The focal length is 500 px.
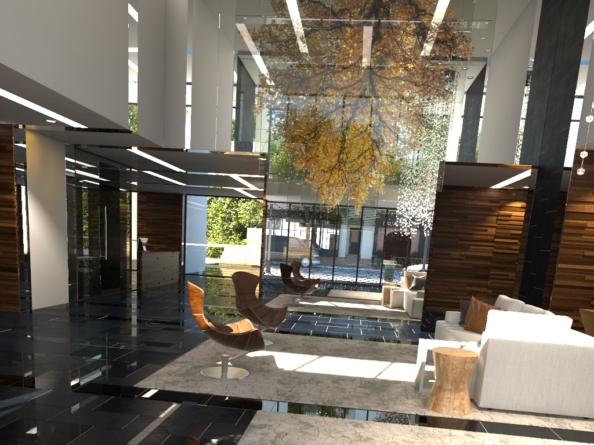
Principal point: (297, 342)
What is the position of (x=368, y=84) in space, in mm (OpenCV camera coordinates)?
(1013, -3677, 7130)

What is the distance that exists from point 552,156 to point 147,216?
13.8m

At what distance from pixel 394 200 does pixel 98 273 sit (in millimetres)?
6081

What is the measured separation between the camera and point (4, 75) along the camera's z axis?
16.4ft

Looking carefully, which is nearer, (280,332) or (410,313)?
(280,332)

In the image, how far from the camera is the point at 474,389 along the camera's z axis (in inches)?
180

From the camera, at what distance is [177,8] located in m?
8.09

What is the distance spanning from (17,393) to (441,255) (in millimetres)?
9230

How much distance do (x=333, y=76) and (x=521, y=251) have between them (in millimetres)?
4143

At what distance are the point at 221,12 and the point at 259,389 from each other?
6.74 m

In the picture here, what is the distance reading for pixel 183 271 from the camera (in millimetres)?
18093

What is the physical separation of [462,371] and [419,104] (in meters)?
4.67

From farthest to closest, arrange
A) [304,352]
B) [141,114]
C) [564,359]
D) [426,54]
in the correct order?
[141,114] > [426,54] > [304,352] > [564,359]

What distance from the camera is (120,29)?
672cm

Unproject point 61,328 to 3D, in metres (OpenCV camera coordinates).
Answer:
(-3.23, -0.20, 6.86)

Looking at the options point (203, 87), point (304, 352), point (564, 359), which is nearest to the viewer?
point (564, 359)

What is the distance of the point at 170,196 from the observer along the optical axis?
17436mm

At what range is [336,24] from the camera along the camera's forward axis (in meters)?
7.03

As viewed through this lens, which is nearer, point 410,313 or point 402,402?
point 402,402

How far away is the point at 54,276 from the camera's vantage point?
8755 mm

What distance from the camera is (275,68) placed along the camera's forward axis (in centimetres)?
723

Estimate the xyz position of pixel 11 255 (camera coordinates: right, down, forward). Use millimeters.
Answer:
(-4407, -1342, 7732)

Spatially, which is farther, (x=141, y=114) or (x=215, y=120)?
(x=215, y=120)
